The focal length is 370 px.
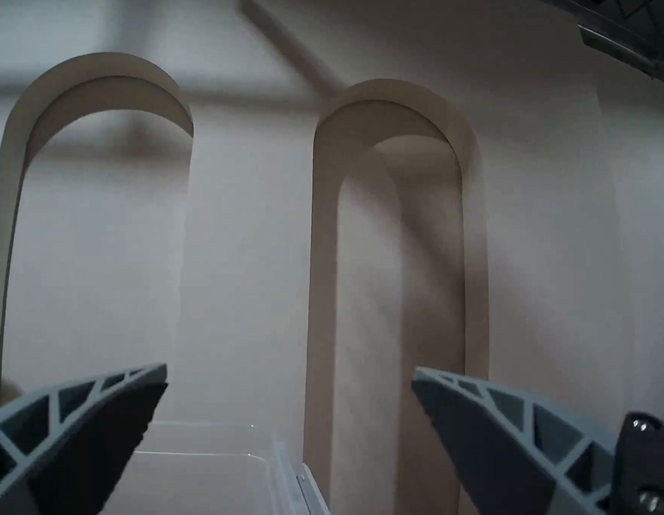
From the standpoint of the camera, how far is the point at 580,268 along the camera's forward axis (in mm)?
1767

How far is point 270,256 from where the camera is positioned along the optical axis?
1.422 meters

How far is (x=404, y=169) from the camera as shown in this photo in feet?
6.000

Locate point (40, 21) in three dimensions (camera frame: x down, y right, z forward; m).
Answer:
(-1.076, -1.277, 1.315)

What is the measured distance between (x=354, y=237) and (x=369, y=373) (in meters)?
0.614

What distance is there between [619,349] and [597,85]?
67.97 inches

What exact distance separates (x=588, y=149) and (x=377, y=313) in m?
1.448

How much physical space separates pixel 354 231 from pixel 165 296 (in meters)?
0.885

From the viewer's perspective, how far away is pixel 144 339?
1418mm

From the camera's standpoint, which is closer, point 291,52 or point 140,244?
point 140,244

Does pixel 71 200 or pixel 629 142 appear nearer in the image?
pixel 71 200

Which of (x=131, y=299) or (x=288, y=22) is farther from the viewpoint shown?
(x=288, y=22)

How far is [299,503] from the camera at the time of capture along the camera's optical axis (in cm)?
28.4

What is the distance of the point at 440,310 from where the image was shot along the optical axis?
176.4 centimetres

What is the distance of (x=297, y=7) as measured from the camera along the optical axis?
1.614 m

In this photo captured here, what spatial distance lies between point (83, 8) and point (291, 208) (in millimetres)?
1323

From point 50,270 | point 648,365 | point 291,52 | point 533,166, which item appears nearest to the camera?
point 50,270

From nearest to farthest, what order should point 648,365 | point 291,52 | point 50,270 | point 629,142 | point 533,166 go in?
1. point 50,270
2. point 291,52
3. point 533,166
4. point 648,365
5. point 629,142

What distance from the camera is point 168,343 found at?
143.8 centimetres

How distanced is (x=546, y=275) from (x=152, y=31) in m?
2.070

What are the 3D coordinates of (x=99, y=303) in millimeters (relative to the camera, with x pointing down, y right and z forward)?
(192, -956, 1395)

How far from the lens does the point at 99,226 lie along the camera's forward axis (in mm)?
1439

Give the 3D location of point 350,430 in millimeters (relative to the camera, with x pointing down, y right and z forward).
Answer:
(760, 90, 1583)
